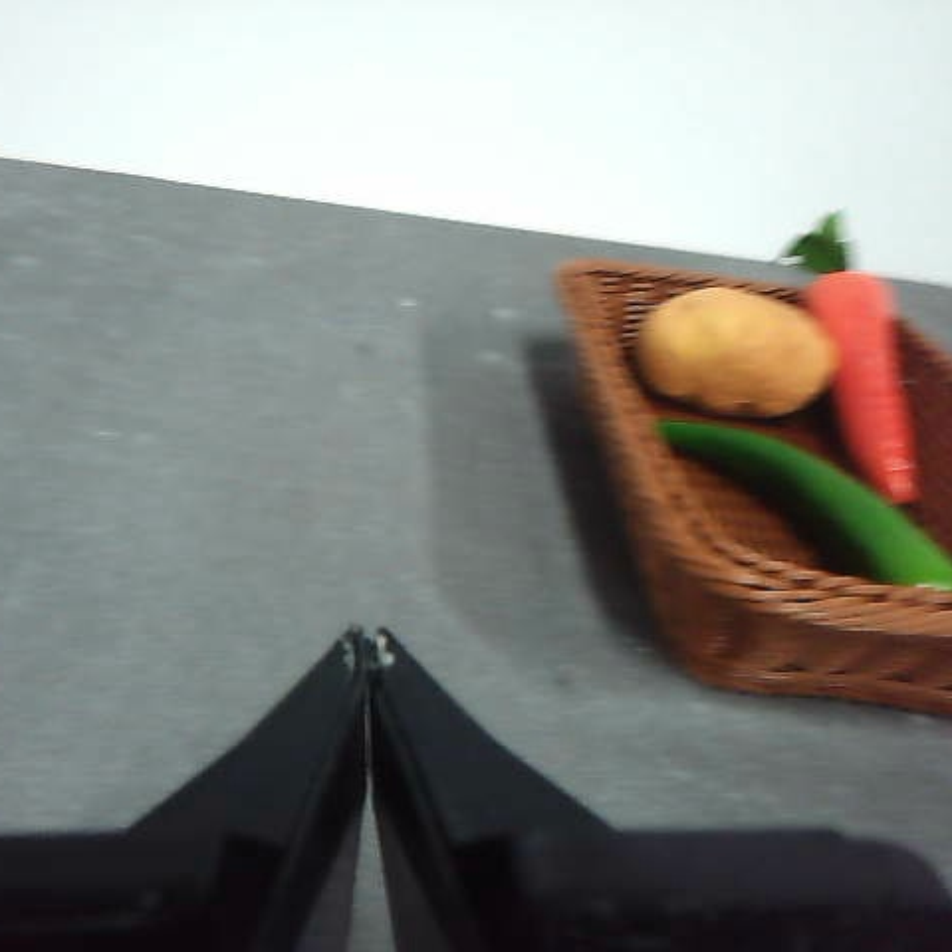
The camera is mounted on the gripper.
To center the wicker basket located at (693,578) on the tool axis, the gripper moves 0.098 m to the right and 0.052 m down.
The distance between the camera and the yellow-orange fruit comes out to 0.436 m.
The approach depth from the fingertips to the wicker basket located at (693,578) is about 0.130 m.
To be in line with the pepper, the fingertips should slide 0.179 m to the right.
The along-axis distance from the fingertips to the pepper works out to 0.221 m.
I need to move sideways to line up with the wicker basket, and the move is 0.098 m to the right.
